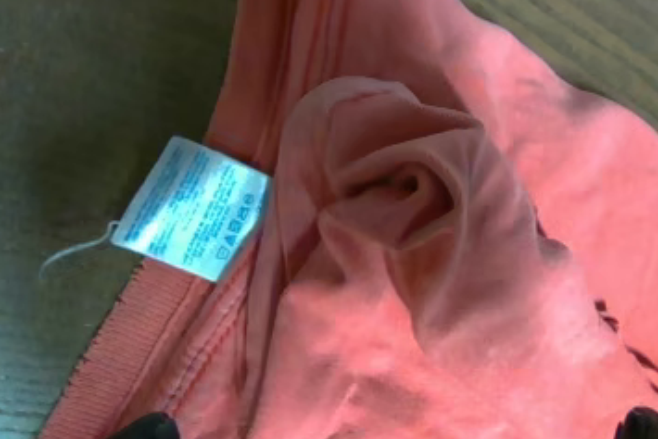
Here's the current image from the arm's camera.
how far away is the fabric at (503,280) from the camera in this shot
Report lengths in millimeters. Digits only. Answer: 146
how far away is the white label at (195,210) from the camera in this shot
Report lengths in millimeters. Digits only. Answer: 156
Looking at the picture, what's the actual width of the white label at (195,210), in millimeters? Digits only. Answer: 29
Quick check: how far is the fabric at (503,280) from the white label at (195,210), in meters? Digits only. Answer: 0.080
